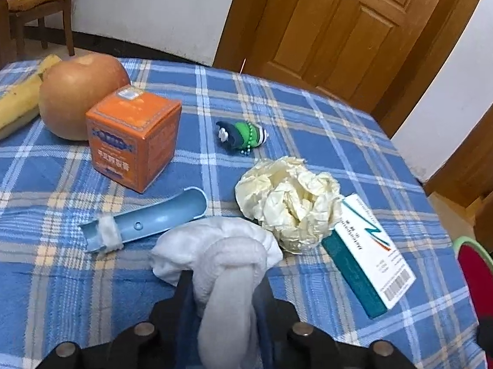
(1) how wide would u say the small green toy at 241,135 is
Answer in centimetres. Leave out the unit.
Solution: 2.7
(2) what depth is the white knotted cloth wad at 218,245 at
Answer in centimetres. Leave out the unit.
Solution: 11.7
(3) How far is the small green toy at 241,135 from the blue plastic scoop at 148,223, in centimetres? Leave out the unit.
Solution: 10.7
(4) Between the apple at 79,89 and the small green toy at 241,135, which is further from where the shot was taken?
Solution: small green toy
